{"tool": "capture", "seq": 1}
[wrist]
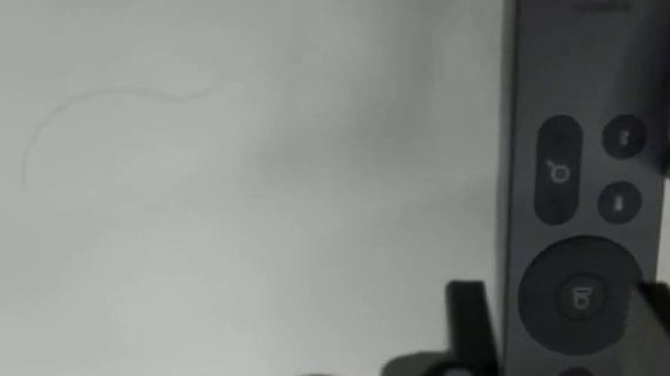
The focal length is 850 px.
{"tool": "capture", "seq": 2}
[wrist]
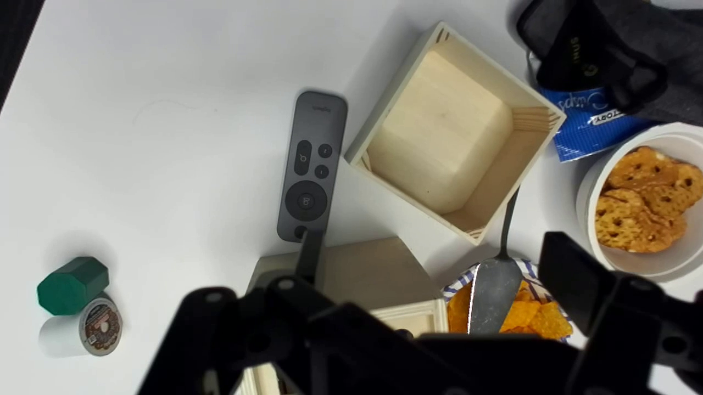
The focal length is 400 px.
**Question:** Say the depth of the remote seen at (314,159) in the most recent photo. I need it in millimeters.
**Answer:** 370 mm

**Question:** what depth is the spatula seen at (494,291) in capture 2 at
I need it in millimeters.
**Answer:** 380 mm

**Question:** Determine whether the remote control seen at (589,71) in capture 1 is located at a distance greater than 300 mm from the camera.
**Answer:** nope

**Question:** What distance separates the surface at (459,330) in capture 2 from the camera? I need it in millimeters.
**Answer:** 393 mm

